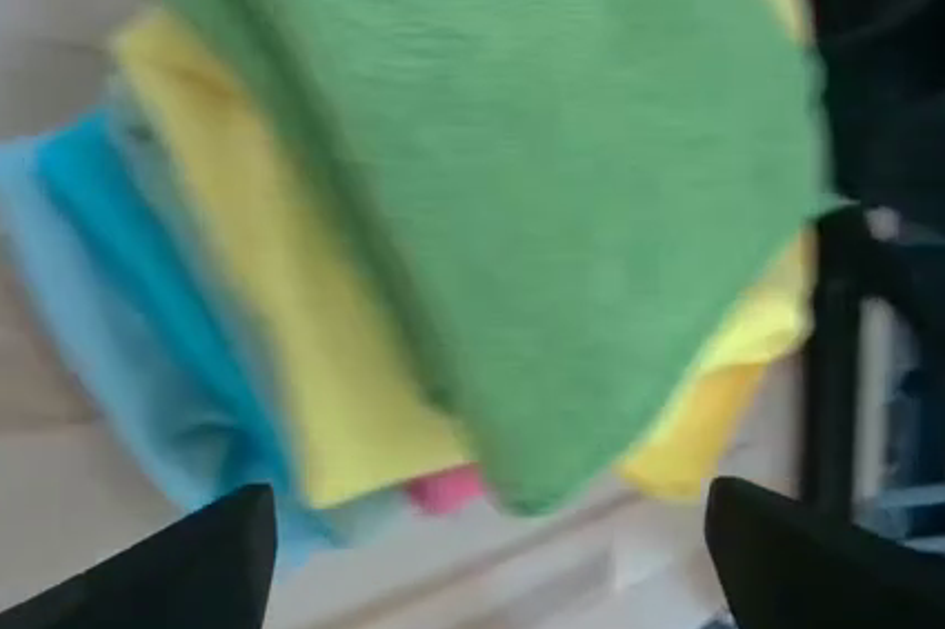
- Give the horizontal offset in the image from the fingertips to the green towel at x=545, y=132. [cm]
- right by 1.2 centimetres
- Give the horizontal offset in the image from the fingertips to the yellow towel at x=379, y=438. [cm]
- left by 1.8 centimetres
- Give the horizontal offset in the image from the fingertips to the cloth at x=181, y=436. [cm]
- left by 7.1 centimetres
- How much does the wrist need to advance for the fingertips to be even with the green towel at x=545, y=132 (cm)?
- 3.9 centimetres
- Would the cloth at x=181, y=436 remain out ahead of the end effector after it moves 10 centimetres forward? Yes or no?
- no
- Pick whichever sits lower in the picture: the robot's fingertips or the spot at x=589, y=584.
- the spot at x=589, y=584
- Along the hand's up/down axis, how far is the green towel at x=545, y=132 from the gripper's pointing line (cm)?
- up by 5.5 centimetres
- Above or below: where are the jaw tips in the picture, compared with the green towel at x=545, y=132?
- below
